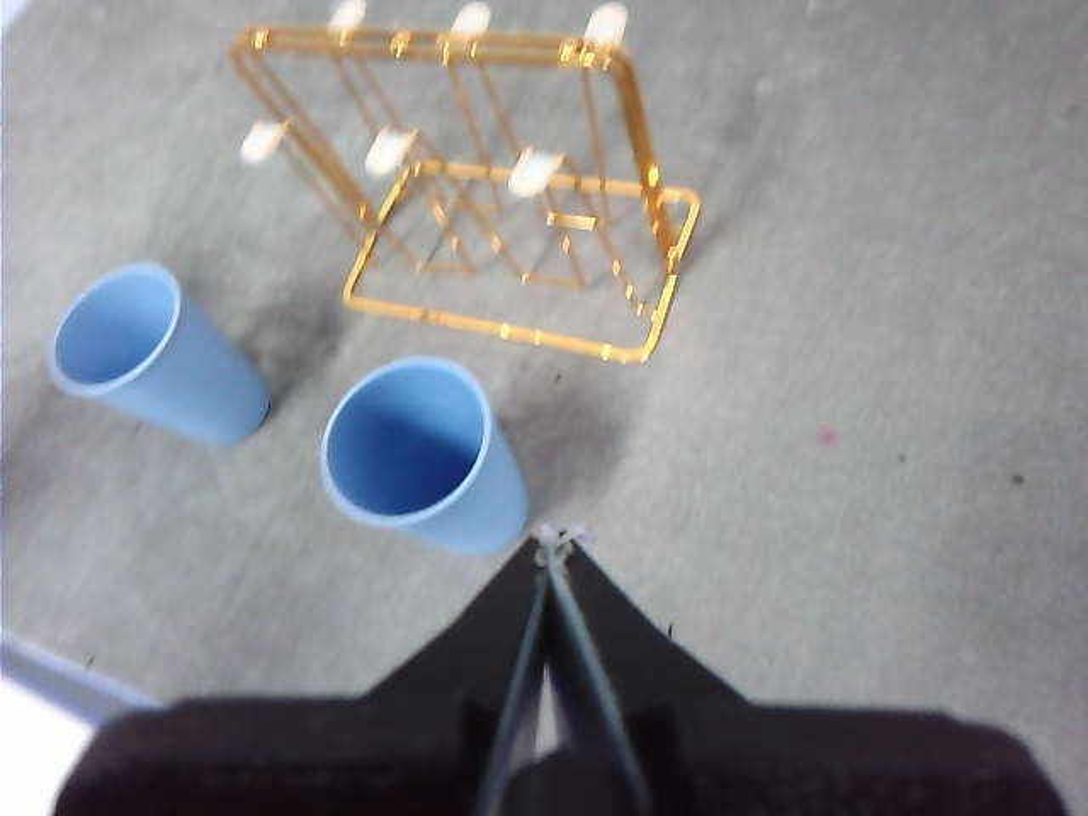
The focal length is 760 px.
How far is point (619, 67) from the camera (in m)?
0.340
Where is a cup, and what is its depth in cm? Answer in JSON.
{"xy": [417, 459], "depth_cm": 42.2}
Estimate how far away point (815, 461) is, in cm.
40.8
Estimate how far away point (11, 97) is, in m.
0.746
